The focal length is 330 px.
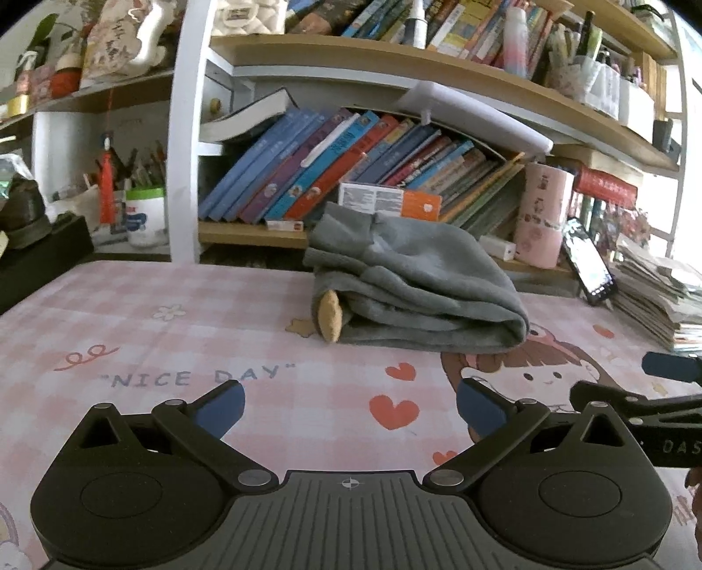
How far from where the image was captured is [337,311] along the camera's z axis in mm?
262

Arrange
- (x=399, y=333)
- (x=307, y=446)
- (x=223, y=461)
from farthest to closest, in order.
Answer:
(x=399, y=333) → (x=307, y=446) → (x=223, y=461)

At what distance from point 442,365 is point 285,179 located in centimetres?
35.8

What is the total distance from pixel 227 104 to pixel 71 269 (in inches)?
16.36

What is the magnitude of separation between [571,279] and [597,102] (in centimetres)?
31.4

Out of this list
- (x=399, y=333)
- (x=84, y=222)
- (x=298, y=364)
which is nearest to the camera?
(x=298, y=364)

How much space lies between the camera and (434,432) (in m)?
0.193

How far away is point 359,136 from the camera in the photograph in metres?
0.447

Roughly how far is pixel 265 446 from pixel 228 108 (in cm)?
62.7

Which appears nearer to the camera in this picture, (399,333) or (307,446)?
(307,446)

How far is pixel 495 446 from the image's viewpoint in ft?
0.227

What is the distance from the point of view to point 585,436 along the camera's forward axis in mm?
66

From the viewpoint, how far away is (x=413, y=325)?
272mm

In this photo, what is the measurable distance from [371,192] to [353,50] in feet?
0.685

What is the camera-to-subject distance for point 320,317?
0.265 meters

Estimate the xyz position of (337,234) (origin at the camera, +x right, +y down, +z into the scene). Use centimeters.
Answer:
(-1.3, -6.0, 28.6)

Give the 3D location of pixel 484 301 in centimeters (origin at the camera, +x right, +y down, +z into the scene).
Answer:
(11.4, -0.1, 26.7)

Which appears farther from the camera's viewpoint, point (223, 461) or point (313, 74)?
point (313, 74)

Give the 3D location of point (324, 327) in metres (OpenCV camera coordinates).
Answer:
(-0.022, 0.020, 0.266)

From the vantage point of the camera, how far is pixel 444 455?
0.578 ft

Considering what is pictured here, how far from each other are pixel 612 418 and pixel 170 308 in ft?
1.153

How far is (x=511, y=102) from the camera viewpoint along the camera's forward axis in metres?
0.442
